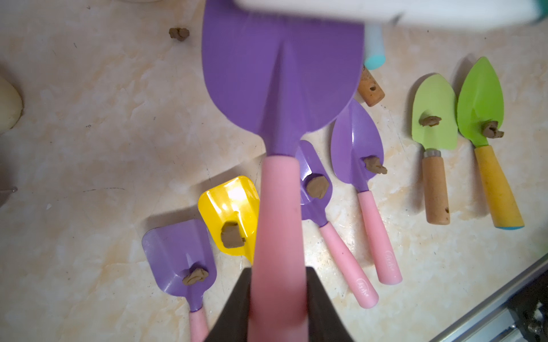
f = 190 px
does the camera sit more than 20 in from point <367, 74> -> No.
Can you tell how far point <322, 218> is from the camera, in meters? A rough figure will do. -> 0.25 m.
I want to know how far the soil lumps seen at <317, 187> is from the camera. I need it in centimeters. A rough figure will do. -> 24 cm.
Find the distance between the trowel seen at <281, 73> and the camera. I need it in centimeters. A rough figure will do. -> 8 cm.
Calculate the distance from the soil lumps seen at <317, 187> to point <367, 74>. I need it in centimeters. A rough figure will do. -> 14 cm.
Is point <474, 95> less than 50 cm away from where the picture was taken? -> Yes.
